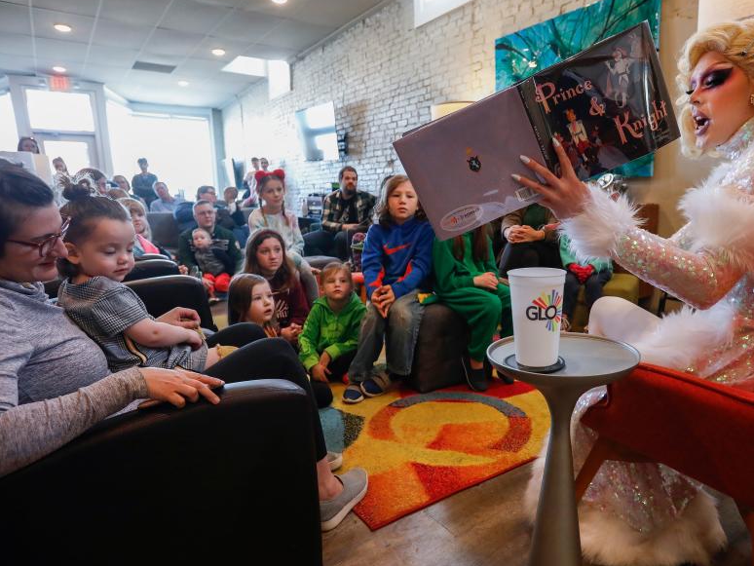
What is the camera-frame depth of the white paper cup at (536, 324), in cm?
80.7
